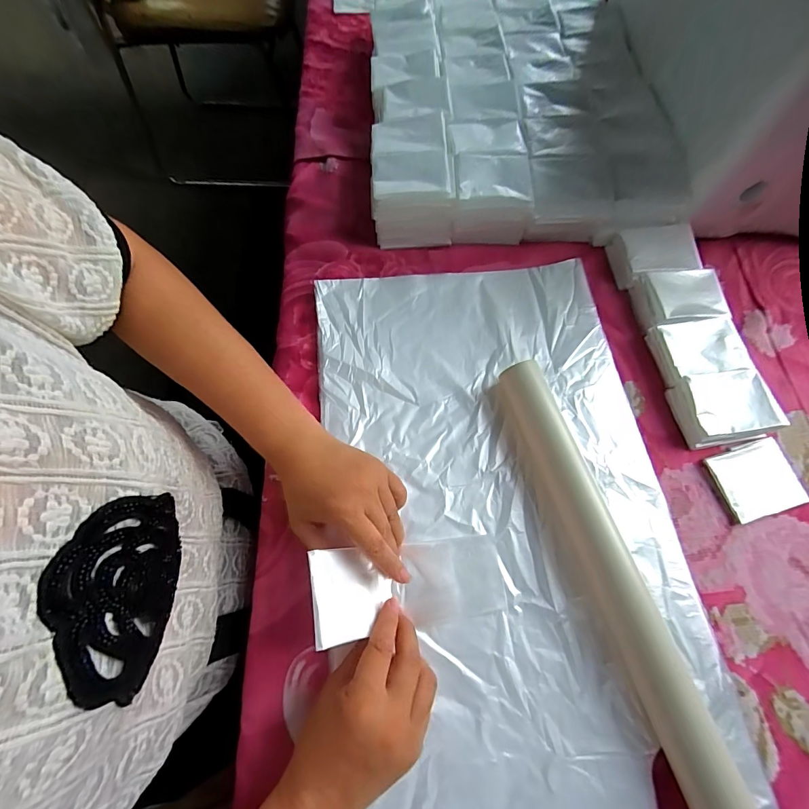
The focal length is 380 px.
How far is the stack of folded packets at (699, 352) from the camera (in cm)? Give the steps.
Edge pixels: (653, 359), (741, 338)
Actual span ~ 9.7 cm
Span in pixels = sqrt((741 - 653)**2 + (359 - 338)**2) = 90 px
Depth = focal length * actual span / span in pixels = 380 * 9.7 / 90 = 41.0 cm
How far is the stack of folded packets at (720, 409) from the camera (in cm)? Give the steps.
Edge pixels: (673, 416), (776, 399)
Actual span ~ 10.7 cm
Span in pixels = sqrt((776 - 673)**2 + (416 - 399)**2) = 104 px
Depth = focal length * actual span / span in pixels = 380 * 10.7 / 104 = 39.1 cm
